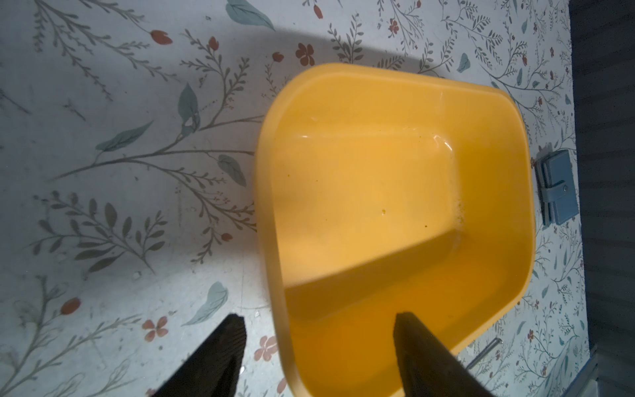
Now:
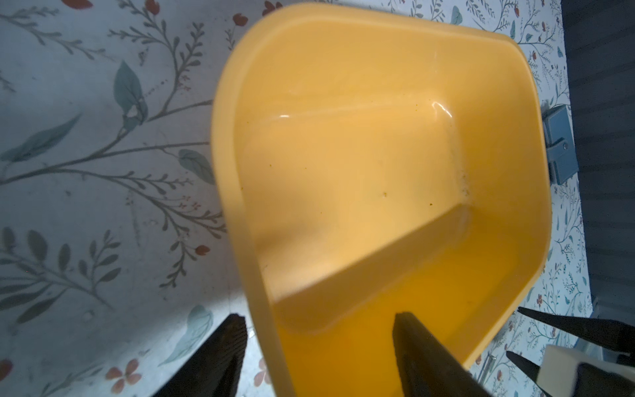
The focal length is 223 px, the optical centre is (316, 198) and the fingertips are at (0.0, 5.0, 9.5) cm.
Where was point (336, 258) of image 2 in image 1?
[336, 261]
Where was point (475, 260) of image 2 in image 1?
[461, 282]
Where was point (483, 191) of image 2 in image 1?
[475, 220]
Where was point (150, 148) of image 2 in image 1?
[198, 151]
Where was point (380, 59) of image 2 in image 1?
[387, 100]
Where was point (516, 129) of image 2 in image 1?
[506, 168]
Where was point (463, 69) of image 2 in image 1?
[461, 112]
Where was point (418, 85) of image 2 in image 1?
[421, 120]
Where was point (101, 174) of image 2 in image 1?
[160, 167]
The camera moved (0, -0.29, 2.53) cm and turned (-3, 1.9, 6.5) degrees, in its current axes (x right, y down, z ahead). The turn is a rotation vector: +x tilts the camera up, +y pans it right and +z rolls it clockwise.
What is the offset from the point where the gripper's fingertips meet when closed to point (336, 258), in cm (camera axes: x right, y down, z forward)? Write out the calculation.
Same point in image 1: (336, 261)
Lens distortion: small
Corrected for the turn = (336, 261) rotated by (3, -1.9, -6.5) degrees = (335, 246)
Shift in y = 246 - 258 = -12 px
Pixels from centre = 246 - 198 = 48 px
Depth = (focal length * move down - pixels from centre * move ahead) / shift = (223 * (-0.29) - 48 * 2.53) / (-12) = (-64.67 - 121.44) / (-12) = -186.11 / (-12) = 15.5 cm
Right of the camera: about 1.4 cm
Down from the camera: about 3.9 cm
From the fingertips = (right, down, depth) - fingertips = (1.4, 3.9, 15.5) - (0.0, 5.0, 9.5) = (1.4, -1.1, 6.0) cm
Between the fingers? no
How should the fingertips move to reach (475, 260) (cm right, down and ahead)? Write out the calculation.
Same point in image 1: (461, 282)
Lens distortion: small
Corrected for the turn = (461, 282) rotated by (3, -1.9, -6.5) degrees = (456, 252)
Shift in x = 456 - 475 = -19 px
Pixels from centre = 456 - 316 = 140 px
Depth = (focal length * move right - pixels from centre * move ahead) / shift = (223 * 0 - 140 * 2.53) / (-19) = (0 - 354.2) / (-19) = -354.2 / (-19) = 18.6 cm
Right of the camera: about 13.2 cm
Down from the camera: about 4.9 cm
From the fingertips = (right, down, depth) - fingertips = (13.2, 4.9, 18.6) - (0.0, 5.0, 9.5) = (13.2, -0.1, 9.1) cm
Between the fingers? no
